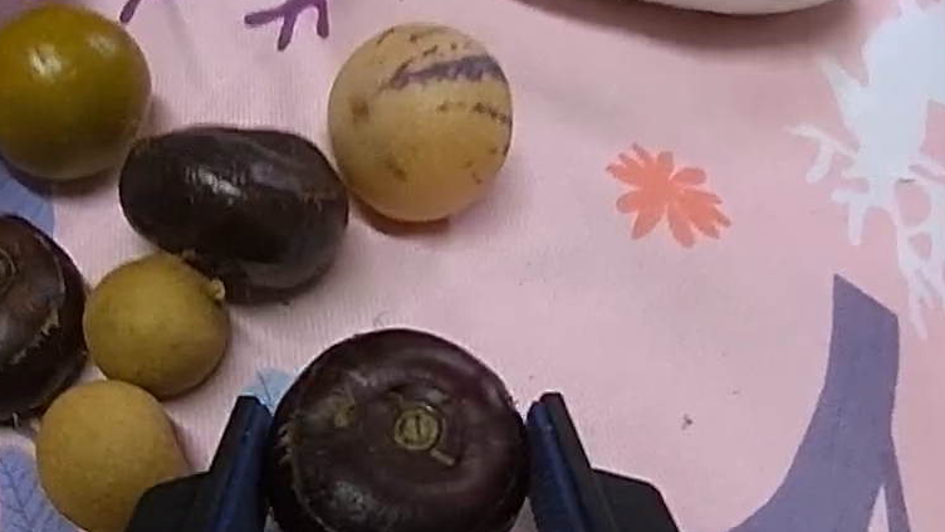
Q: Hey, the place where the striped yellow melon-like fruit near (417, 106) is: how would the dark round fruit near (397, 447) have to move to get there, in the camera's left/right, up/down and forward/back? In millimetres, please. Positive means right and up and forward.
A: 4, 54, 39
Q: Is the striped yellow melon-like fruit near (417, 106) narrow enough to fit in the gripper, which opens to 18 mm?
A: No
